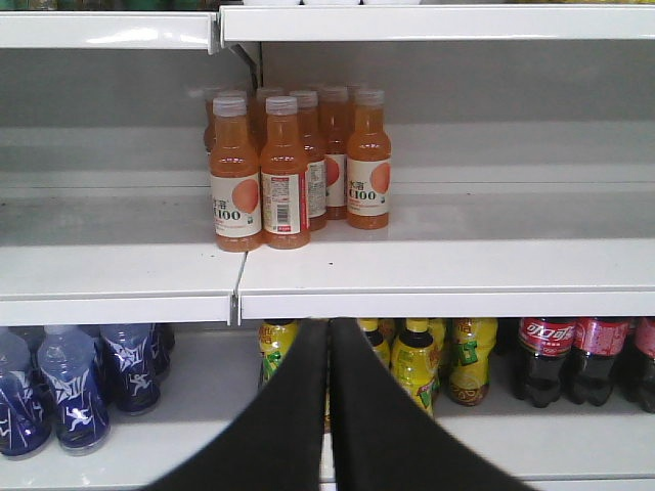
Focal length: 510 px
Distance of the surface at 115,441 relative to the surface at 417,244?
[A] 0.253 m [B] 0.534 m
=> [B]
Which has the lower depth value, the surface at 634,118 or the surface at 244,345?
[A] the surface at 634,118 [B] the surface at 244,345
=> [A]
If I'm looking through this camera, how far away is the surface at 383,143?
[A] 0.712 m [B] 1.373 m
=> [A]
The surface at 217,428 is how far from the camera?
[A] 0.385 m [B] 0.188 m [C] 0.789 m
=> [C]
